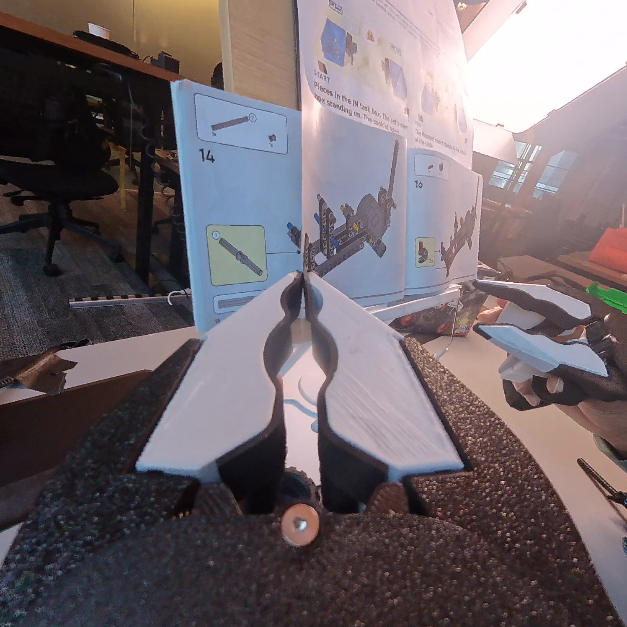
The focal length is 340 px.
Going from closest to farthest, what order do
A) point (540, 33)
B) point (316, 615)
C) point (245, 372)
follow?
point (316, 615), point (245, 372), point (540, 33)

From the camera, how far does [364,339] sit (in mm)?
98

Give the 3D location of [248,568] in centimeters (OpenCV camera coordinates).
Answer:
(-0.9, 3.6, 4.7)

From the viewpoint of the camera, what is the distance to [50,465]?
0.258m

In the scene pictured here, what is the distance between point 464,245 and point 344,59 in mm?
238

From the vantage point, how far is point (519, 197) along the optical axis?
4.498 m

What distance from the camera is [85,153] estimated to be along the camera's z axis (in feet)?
5.807

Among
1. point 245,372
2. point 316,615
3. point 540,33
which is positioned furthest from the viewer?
point 540,33

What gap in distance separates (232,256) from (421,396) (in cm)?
13.9

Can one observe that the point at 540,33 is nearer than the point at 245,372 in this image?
No

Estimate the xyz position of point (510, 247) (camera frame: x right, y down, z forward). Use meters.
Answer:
(1.754, -0.589, 3.029)

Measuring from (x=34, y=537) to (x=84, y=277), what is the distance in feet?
6.847

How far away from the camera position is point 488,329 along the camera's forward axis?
27.2cm

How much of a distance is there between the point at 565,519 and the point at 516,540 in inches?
0.41

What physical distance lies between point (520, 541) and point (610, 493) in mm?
499

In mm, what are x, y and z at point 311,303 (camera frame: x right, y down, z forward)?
(-1, -3, 123)

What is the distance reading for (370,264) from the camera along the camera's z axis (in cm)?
25.0

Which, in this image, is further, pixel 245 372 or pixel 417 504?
pixel 245 372

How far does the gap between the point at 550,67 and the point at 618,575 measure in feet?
2.139

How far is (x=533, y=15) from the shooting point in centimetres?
44.3

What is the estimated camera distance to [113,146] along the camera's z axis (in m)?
1.870

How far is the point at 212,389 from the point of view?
80 mm
